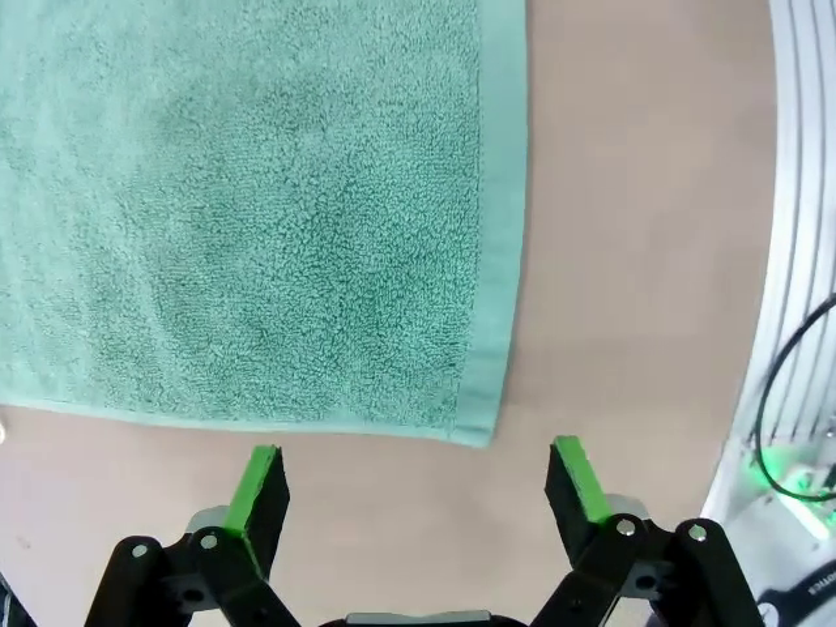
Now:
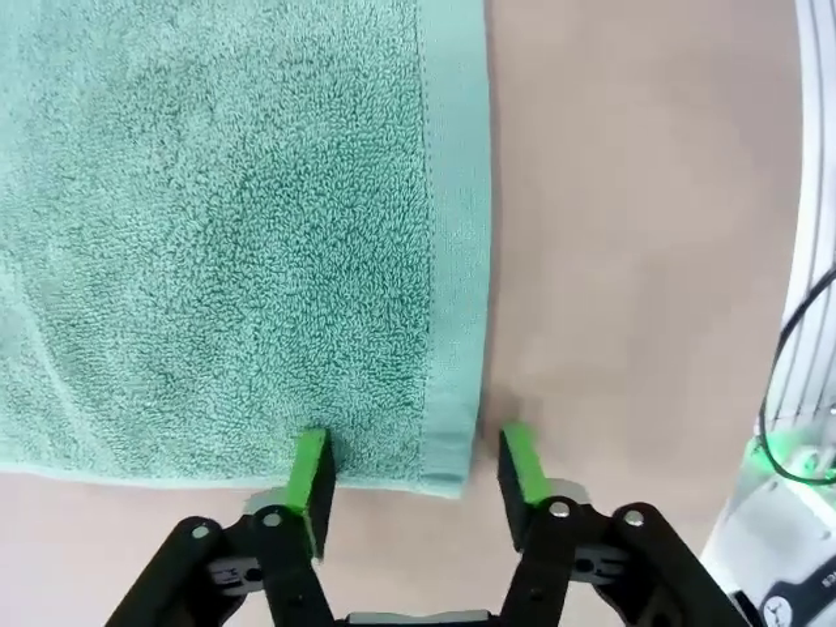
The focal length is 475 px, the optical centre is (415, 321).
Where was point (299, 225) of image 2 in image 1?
[384, 222]
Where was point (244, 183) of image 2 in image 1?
[346, 188]
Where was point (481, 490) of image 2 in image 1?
[504, 443]
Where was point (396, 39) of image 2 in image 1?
[463, 93]
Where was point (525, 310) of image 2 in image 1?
[545, 297]
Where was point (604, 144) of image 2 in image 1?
[609, 177]
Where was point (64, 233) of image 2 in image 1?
[186, 210]
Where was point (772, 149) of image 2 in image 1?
[746, 185]
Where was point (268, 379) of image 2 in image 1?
[347, 336]
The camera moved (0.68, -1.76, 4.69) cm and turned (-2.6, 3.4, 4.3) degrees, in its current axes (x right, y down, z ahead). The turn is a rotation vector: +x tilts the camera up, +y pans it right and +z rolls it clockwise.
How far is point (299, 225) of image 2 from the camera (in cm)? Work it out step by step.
Same point in image 1: (384, 222)
Lens distortion: small
Without the rotation = (384, 222) rotated by (2.6, -3.4, -4.3) degrees = (347, 202)
Disparity in x = 347 - 299 = 48 px
Pixels from centre = 347 - 415 = -68 px
Depth = (focal length * move right - pixels from centre * move ahead) / disparity = (475 * 0.68 - (-68) * 4.69) / 48 = (323 - (-318.92)) / 48 = 641.92 / 48 = 13.4 cm
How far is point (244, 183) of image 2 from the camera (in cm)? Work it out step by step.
Same point in image 1: (346, 188)
Lens distortion: too large to triangulate
Estimated depth ~ 12.1 cm
